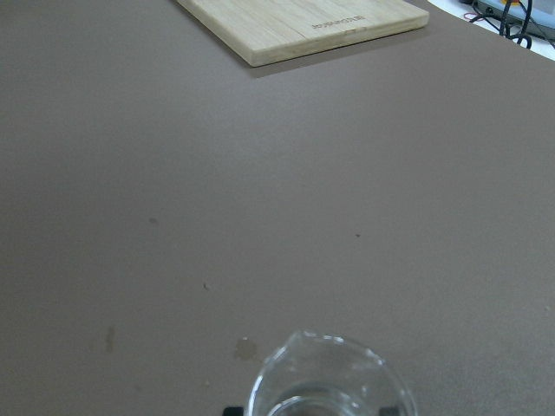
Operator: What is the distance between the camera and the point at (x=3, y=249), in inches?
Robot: 9.0 inches
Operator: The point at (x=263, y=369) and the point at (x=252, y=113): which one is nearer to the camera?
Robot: the point at (x=263, y=369)
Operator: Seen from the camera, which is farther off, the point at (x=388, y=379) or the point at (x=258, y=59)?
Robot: the point at (x=258, y=59)
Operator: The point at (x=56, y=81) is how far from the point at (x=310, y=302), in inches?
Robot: 12.3 inches
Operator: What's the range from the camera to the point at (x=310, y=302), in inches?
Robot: 8.3 inches
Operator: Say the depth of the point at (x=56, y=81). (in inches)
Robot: 14.3 inches
